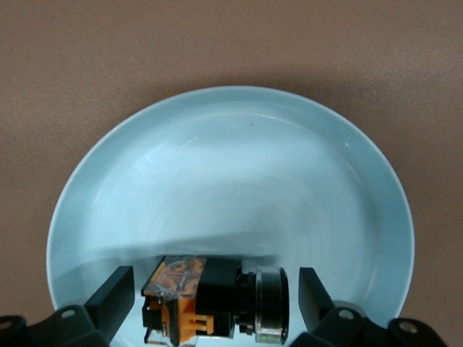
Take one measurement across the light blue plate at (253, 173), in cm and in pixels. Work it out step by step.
Actual size ≈ 17.2 cm
Edges: (53, 217), (410, 214)
Size in the image = sqrt((410 - 53)^2 + (217 - 214)^2) = 357 px
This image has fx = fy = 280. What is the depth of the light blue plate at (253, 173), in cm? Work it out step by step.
Depth = focal length * actual size / size in the image = 280 * 17.2 / 357 = 13.5 cm
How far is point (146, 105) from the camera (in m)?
0.140
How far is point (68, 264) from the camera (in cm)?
14.0
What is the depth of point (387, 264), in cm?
15.3
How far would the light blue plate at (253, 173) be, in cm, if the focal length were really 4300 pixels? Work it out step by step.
Depth = focal length * actual size / size in the image = 4300 * 17.2 / 357 = 207.2 cm
